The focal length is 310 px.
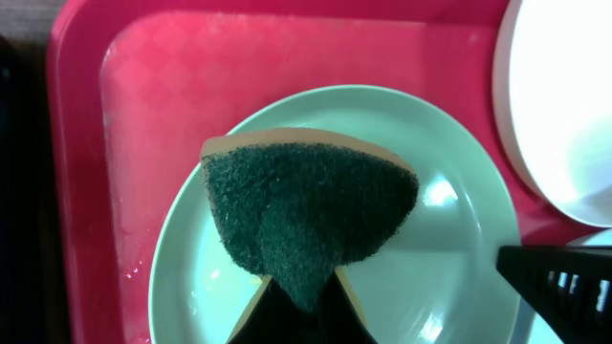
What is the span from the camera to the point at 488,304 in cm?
17.4

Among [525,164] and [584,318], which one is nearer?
[584,318]

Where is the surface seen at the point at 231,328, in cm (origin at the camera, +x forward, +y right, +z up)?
(14.6, -3.5, -7.3)

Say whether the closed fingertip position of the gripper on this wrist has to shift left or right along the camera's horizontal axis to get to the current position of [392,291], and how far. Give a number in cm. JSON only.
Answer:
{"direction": "right", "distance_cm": 4.7}

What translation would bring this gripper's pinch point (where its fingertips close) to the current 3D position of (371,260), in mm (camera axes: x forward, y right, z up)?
(70, 35, -13)

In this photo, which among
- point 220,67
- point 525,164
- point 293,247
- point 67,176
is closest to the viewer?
point 293,247

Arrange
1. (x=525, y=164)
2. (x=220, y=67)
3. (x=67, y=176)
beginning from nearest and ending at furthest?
1. (x=67, y=176)
2. (x=220, y=67)
3. (x=525, y=164)

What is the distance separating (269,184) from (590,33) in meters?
0.248

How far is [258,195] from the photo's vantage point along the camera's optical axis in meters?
0.077

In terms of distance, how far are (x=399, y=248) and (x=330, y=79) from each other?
9.8 centimetres

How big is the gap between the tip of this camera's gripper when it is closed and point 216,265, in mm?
64

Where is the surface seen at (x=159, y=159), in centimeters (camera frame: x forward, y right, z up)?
(14.0, -6.7, 0.6)

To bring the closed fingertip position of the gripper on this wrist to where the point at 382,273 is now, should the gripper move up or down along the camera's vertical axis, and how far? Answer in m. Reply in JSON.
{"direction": "down", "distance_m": 0.021}

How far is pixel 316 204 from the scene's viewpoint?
0.077 meters

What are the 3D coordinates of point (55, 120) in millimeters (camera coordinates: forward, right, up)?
(122, -100, 21)

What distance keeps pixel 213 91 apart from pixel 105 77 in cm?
4.5

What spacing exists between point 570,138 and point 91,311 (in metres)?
0.282

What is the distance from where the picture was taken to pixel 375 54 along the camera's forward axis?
16.6 cm

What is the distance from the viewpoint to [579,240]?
0.196 metres

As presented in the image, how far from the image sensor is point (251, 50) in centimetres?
15.0

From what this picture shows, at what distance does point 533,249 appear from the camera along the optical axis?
0.153 m

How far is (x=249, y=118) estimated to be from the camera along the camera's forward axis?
13.9cm

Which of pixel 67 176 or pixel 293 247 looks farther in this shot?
pixel 67 176

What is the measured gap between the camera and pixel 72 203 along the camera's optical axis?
124mm

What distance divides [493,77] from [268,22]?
0.127 m

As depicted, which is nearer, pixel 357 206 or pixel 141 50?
pixel 357 206

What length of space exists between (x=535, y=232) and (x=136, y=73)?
0.792 feet
